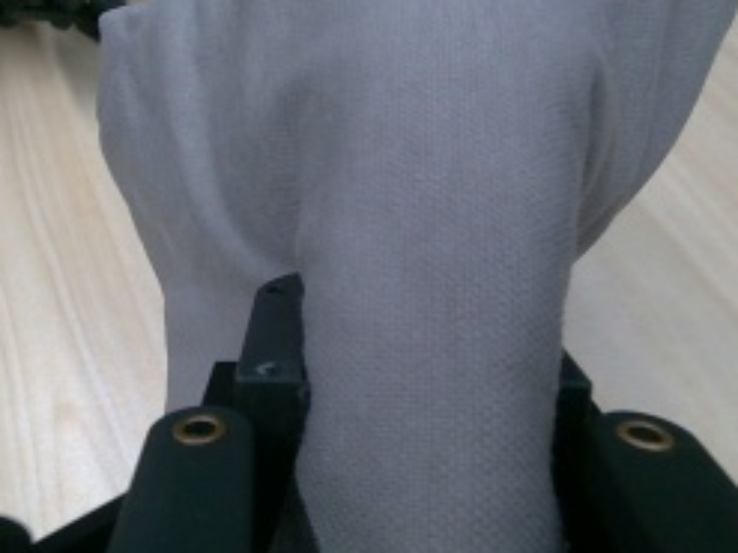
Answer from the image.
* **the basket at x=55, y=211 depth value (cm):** not in this picture
